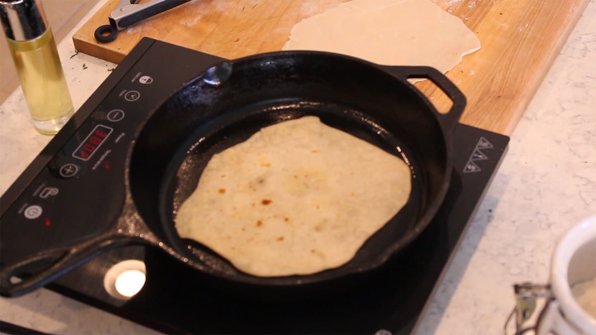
Q1. What depth does the camera see the digital display at x=92, y=142 at? I need it in mm. Don't use digits.
A1. Eight hundred eighty-five millimetres

Q2. In the real world, how long is the skillet handle at x=441, y=84? I need it in mm. Don't use digits.
A2. Eighty-seven millimetres

Q3. Estimate how far the digital display at x=92, y=142 lies from the skillet handle at x=441, y=84 in the physical scene. I need it in mm. Don't use digits.
A3. Three hundred fifty-five millimetres

Q4. What's the camera depth reading for the skillet handle at x=441, y=84? I need it in mm. Don't use digits.
A4. Eight hundred twenty-one millimetres

